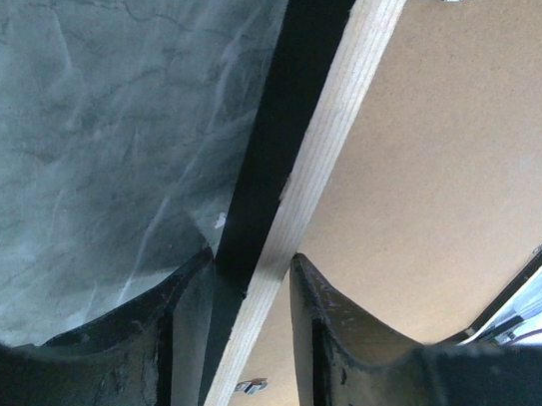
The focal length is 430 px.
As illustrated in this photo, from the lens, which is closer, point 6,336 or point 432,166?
point 6,336

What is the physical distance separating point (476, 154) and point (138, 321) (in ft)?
0.541

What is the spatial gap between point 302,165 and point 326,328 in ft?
0.176

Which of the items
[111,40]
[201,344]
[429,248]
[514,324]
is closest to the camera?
[111,40]

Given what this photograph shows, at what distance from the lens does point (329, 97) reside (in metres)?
0.112

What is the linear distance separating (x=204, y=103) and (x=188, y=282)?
1.82 inches

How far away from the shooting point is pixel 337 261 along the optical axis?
0.193 meters

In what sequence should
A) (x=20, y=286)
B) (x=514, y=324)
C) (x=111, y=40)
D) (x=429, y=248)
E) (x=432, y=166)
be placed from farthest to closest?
1. (x=514, y=324)
2. (x=429, y=248)
3. (x=432, y=166)
4. (x=20, y=286)
5. (x=111, y=40)

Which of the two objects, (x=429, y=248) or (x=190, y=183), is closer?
(x=190, y=183)

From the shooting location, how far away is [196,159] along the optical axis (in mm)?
118

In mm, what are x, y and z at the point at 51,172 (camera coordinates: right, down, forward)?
(-50, -7, 98)

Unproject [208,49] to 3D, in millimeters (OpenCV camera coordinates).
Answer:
(-14, -35, 98)

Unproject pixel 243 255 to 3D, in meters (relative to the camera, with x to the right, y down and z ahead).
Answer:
(-0.009, 0.018, 0.143)

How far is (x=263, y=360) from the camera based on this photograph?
0.217m

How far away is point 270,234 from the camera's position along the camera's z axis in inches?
5.29

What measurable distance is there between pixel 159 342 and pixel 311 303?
34 millimetres

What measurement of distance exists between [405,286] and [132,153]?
204mm

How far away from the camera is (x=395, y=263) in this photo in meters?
0.229

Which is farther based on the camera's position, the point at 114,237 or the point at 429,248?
the point at 429,248

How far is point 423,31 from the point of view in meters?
0.124

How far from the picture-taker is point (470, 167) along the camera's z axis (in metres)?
0.196

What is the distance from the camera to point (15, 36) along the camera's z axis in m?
0.077

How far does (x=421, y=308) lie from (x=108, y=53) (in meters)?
0.283
